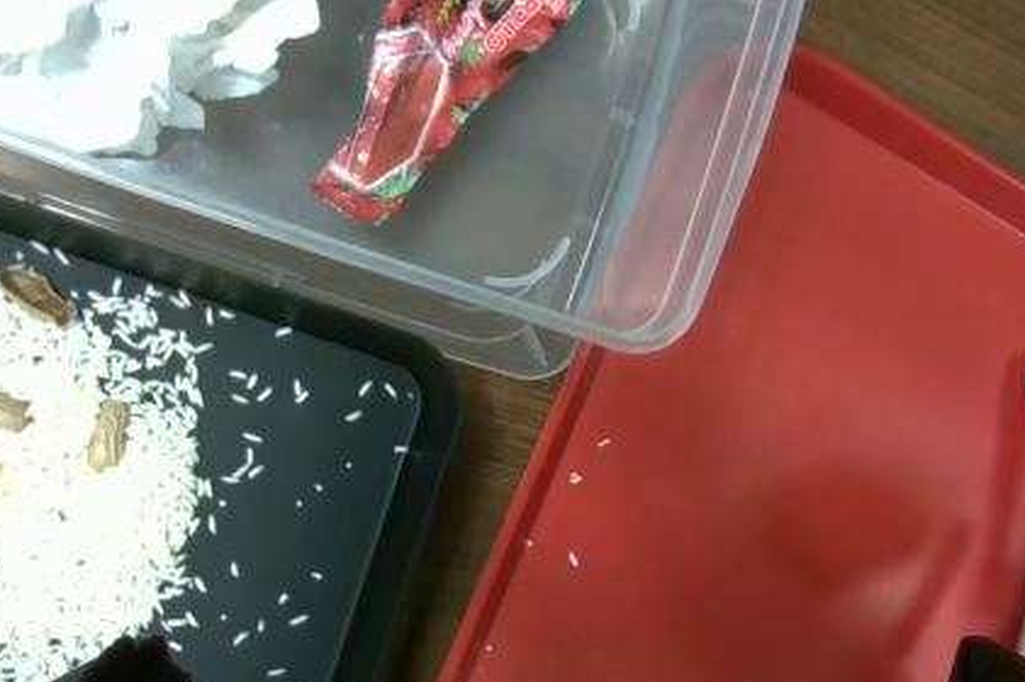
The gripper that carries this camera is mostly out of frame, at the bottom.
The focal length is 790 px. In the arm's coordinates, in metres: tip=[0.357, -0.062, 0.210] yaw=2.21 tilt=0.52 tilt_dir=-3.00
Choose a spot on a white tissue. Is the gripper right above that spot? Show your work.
White tissue: at (71, 52)
Going straight down, the gripper lands at: (419, 483)
Offset right in the picture ≈ -0.113 m
Offset up in the picture ≈ 0.143 m
Picture right, in the arm's axes = (cos(yaw), sin(yaw)) = (cos(2.21), sin(2.21)) = (-0.597, 0.803)
Picture up, in the arm's axes = (-sin(yaw), cos(yaw)) = (-0.803, -0.597)
Move = offset right · picture right + offset up · picture up = -0.113 · (-0.597, 0.803) + 0.143 · (-0.803, -0.597) = (-0.047, -0.176) m
New position = tip + move = (0.357, -0.062) + (-0.047, -0.176) = (0.310, -0.238) m
Length of the move = √((-0.047)² + (-0.176)²) = 0.182 m
Lined up (within 0.02 m)? 0.182 ≥ 0.02, so no
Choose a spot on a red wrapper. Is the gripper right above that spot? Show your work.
Red wrapper: at (478, 8)
Going straight down, the gripper lands at: (419, 483)
Offset right in the picture ≈ 0.019 m
Offset up in the picture ≈ 0.176 m
Picture right, in the arm's axes = (cos(yaw), sin(yaw)) = (cos(2.21), sin(2.21)) = (-0.597, 0.803)
Picture up, in the arm's axes = (-sin(yaw), cos(yaw)) = (-0.803, -0.597)
Move = offset right · picture right + offset up · picture up = 0.019 · (-0.597, 0.803) + 0.176 · (-0.803, -0.597) = (-0.153, -0.090) m
New position = tip + move = (0.357, -0.062) + (-0.153, -0.090) = (0.204, -0.152) m
Length of the move = √((-0.153)² + (-0.090)²) = 0.178 m
Lined up (within 0.02 m)? 0.178 ≥ 0.02, so no
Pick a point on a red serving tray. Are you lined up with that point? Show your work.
Red serving tray: at (775, 529)
Going straight down, the gripper lands at: (419, 483)
Offset right in the picture ≈ 0.156 m
Offset up in the picture ≈ -0.024 m
Picture right, in the arm's axes = (cos(yaw), sin(yaw)) = (cos(2.21), sin(2.21)) = (-0.597, 0.803)
Picture up, in the arm's axes = (-sin(yaw), cos(yaw)) = (-0.803, -0.597)
Move = offset right · picture right + offset up · picture up = 0.156 · (-0.597, 0.803) + (-0.024) · (-0.803, -0.597) = (-0.074, 0.140) m
New position = tip + move = (0.357, -0.062) + (-0.074, 0.140) = (0.283, 0.078) m
Length of the move = √((-0.074)² + 0.140²) = 0.158 m
Lined up (within 0.02 m)? 0.158 ≥ 0.02, so no
